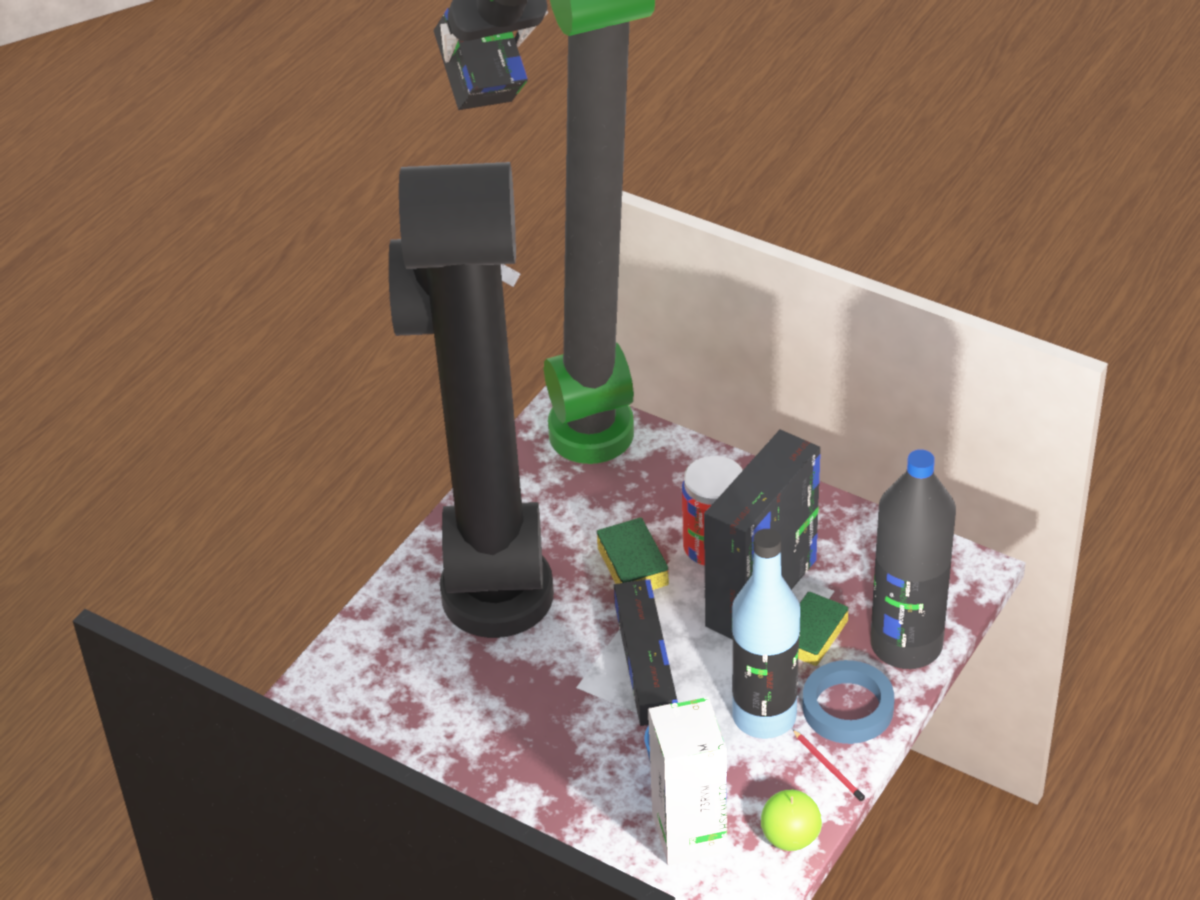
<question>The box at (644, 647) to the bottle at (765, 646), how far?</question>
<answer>It comes to 0.22 m.</answer>
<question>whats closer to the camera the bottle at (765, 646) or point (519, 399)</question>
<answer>Closer: the bottle at (765, 646)</answer>
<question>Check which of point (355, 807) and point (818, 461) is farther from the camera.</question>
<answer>Farther: point (818, 461)</answer>
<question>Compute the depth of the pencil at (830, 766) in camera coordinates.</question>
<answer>Estimated at 2.76 m.</answer>
